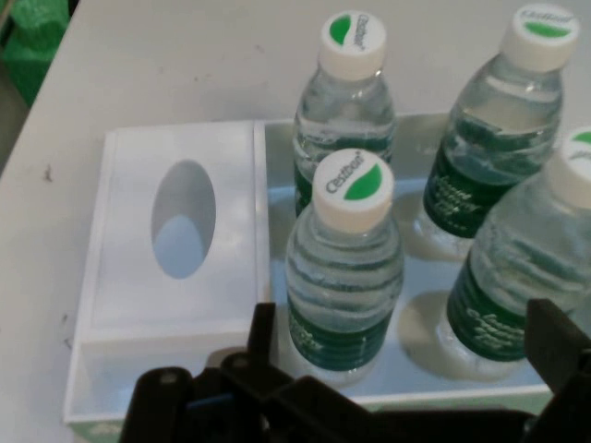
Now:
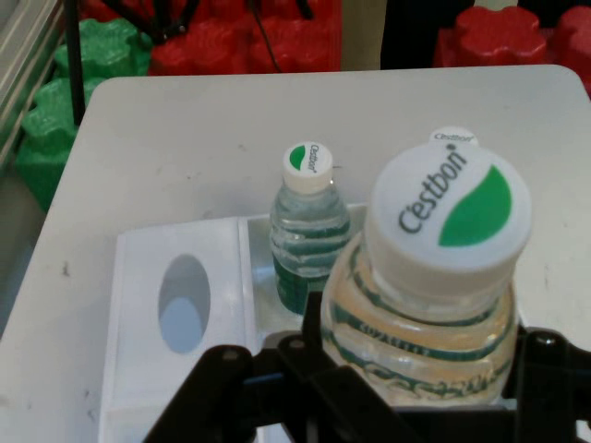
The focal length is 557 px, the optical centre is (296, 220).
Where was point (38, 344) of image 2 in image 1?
[12, 259]
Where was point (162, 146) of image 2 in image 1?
[166, 41]
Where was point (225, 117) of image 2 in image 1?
[242, 11]
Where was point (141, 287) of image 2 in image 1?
[132, 197]
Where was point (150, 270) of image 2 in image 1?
[144, 178]
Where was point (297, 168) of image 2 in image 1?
[340, 42]
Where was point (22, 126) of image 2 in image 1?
[11, 16]
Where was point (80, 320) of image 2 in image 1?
[63, 235]
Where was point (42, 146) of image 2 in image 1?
[33, 40]
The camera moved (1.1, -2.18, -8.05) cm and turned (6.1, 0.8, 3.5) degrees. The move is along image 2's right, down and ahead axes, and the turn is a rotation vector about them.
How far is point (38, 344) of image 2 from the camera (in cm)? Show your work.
Match in image 1: (12, 259)
Lens distortion: small
With the camera's turn undone = (12, 259) rotated by (-6.1, -0.8, -3.5) degrees = (3, 338)
Disparity in x = 3 − 38 = -35 px
Pixels from centre = 3 − 296 = -293 px
Depth = (focal length × move right − pixels from centre × move ahead) ÷ disparity = (557 × 1.1 − (-293) × (-8.05)) ÷ (-35) = (612.7 − 2358.65) ÷ (-35) = -1745.95 ÷ (-35) = 49.9 cm
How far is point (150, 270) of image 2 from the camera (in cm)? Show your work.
Match in image 1: (144, 178)
Lens distortion: small
With the camera's turn undone = (144, 178) rotated by (-6.1, -0.8, -3.5) degrees = (135, 247)
Disparity in y = 247 − 270 = -23 px
Pixels from centre = 247 − 220 = 27 px
Depth = (focal length × move down − pixels from centre × move ahead) ÷ disparity = (557 × (-2.18) − 27 × (-8.05)) ÷ (-23) = (-1214.26 − (-217.35)) ÷ (-23) = -996.91 ÷ (-23) = 43.3 cm
